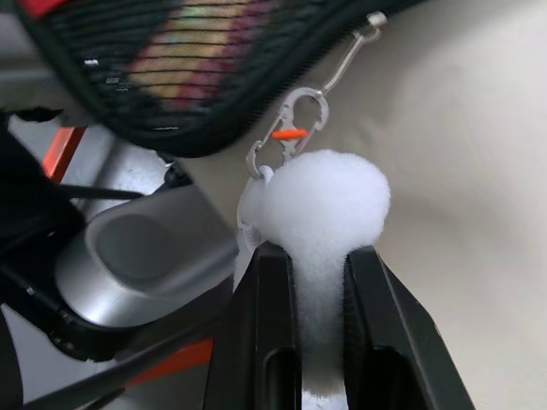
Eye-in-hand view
What distance separates point (172, 249) from the camera? Tell me briefly.
The camera is 300 mm from point (172, 249).
What distance separates point (370, 268) from the camera? Tell me briefly.
The camera is 71 mm from point (370, 268).
What distance separates point (101, 356) from the camera? Tell me briefly.
The camera is 289 mm from point (101, 356).
